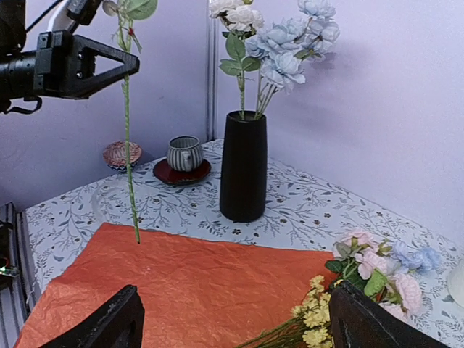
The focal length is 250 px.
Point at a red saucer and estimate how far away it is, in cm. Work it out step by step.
Position in the image: (163, 172)
Edges: (153, 172), (209, 172)
Size in the image = 209 - 153 = 56 px
Physical size ~ 15.1 cm
Depth = focal length * physical size / size in the image = 250 * 15.1 / 56 = 67.4 cm
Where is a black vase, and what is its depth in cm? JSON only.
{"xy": [243, 174], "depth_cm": 45.0}
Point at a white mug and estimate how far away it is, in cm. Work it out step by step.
Position in the image: (184, 156)
Edges: (167, 153), (202, 153)
Size in the image = 202 - 167 = 35 px
Physical size ~ 9.2 cm
Depth = focal length * physical size / size in the image = 250 * 9.2 / 35 = 65.7 cm
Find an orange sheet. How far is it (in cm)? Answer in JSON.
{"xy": [212, 293], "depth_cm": 34.7}
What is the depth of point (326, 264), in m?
0.373
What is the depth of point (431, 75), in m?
0.376
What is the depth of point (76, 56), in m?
0.201
